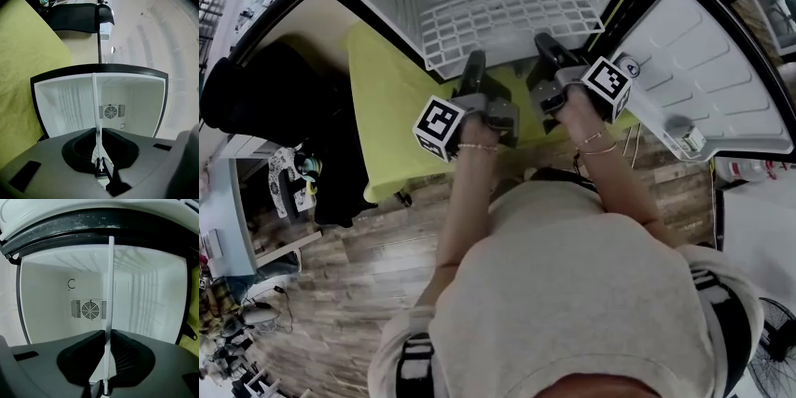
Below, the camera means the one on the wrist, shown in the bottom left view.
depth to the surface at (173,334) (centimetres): 14.3
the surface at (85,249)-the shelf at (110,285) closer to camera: shelf at (110,285)
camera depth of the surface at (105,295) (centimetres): 34.1
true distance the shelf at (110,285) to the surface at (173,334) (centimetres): 21.9
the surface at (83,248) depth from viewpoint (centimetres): 12.5
